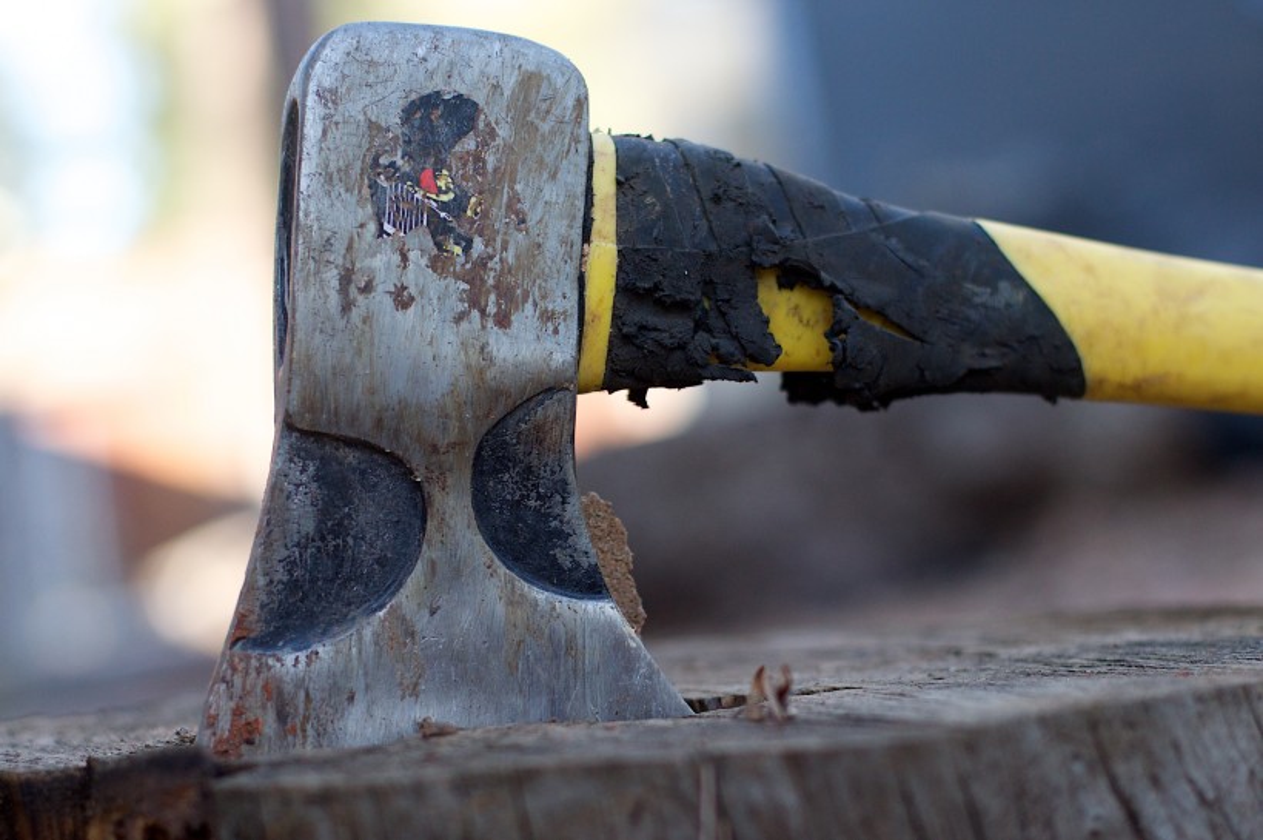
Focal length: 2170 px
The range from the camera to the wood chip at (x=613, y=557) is 53.0 cm.
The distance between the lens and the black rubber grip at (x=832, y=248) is 53.5 cm.
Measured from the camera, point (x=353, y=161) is 48.7 cm away.
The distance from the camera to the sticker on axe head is 49.1 cm.
